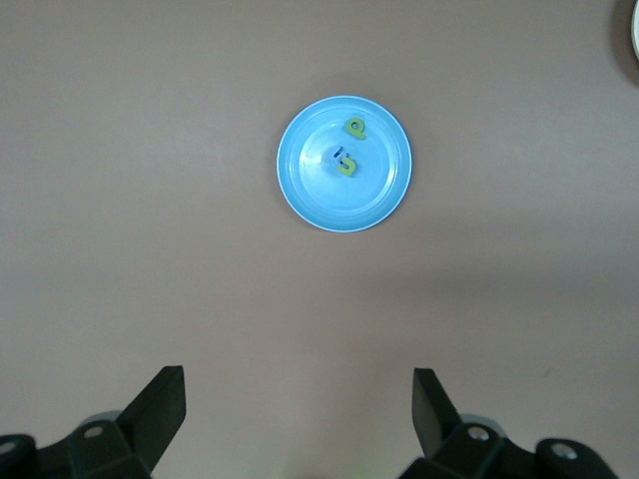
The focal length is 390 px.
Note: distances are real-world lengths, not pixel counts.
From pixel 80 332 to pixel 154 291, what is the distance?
156 millimetres

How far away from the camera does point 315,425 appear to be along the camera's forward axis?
67.8cm

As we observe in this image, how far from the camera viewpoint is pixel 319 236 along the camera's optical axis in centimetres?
62.0

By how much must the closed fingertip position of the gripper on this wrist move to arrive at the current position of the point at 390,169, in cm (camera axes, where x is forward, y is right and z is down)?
(42.3, 11.4, -17.6)

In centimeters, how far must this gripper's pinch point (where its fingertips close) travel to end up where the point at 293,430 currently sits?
58.3

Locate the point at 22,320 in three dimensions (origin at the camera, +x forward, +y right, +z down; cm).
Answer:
(66.1, -51.8, 13.3)

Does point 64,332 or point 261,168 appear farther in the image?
point 64,332

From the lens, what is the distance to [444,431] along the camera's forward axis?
0.114 meters

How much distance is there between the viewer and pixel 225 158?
0.605 m

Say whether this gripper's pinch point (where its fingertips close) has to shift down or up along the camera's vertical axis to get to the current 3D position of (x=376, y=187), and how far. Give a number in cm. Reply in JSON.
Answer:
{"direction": "up", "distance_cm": 14.9}

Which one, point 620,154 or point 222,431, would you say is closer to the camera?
point 620,154

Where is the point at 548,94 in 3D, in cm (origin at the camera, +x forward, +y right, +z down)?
(57.3, 33.7, -22.3)

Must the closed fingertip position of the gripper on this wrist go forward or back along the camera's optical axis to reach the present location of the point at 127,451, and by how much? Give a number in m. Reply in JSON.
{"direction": "back", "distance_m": 0.071}

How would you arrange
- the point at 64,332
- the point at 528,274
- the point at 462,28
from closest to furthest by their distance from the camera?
the point at 462,28
the point at 528,274
the point at 64,332

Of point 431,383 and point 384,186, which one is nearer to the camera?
point 431,383

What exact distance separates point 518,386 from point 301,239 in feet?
1.461

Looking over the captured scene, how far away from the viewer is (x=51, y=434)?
0.697m

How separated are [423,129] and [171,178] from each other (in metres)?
0.401

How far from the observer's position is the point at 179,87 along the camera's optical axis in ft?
1.931

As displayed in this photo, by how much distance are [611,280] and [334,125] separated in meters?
0.507

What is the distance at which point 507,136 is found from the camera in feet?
1.919

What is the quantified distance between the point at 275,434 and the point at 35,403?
0.433 metres

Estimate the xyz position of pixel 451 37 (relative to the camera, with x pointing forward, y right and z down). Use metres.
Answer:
(0.564, 0.190, -0.303)

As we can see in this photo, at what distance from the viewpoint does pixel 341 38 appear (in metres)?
0.569

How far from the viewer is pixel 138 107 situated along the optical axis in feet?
1.954

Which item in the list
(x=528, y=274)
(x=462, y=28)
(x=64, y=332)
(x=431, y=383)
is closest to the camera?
(x=431, y=383)

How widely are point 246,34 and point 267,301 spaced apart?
16.32 inches
